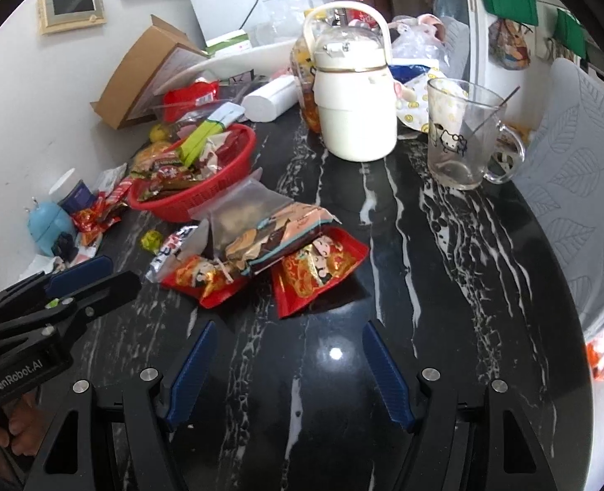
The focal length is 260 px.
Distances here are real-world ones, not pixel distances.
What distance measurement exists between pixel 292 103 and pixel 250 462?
546mm

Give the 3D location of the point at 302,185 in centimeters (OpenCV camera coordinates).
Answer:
(0.1, -6.9, 29.2)

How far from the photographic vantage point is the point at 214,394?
0.158 meters

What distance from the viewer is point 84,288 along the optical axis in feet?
0.323

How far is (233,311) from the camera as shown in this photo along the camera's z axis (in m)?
0.201

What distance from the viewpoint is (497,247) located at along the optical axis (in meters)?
0.190

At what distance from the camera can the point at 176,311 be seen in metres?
0.211

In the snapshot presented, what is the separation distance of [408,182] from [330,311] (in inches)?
6.83

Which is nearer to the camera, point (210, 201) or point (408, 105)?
point (210, 201)

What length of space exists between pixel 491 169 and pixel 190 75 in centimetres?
62.6

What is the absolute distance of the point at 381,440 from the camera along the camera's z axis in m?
0.120

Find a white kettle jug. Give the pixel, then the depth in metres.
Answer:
[354, 94], 0.226 metres

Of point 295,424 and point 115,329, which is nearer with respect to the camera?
point 295,424

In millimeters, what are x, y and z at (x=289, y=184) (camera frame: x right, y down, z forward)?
(-15, -73, 299)

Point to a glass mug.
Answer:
(461, 136)

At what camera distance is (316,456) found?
0.120m

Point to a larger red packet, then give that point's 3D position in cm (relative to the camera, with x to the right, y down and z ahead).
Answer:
(320, 267), at (1.3, 1.6, 18.6)

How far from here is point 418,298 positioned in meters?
0.179

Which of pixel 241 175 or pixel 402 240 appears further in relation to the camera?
pixel 241 175

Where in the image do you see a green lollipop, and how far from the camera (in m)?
[150,240], 0.254 m

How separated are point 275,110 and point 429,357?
442mm

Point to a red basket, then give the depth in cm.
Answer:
[212, 183], 23.5 cm

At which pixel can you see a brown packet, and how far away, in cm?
(270, 238), 19.0 cm
